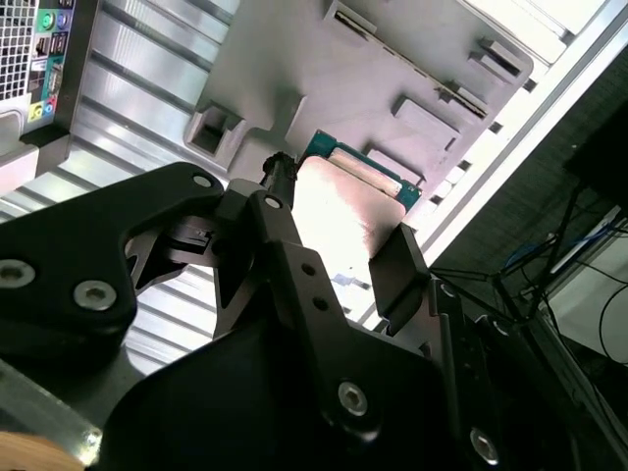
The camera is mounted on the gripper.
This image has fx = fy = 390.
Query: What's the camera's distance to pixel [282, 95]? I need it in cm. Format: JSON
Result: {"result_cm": 31.9}
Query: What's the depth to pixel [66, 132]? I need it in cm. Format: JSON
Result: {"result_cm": 32.9}
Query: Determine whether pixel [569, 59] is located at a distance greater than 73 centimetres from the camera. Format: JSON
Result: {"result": false}
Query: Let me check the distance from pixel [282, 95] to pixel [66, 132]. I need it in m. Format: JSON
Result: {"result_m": 0.188}
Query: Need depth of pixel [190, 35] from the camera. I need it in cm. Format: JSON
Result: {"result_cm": 30.6}
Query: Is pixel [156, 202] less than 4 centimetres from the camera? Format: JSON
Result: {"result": false}
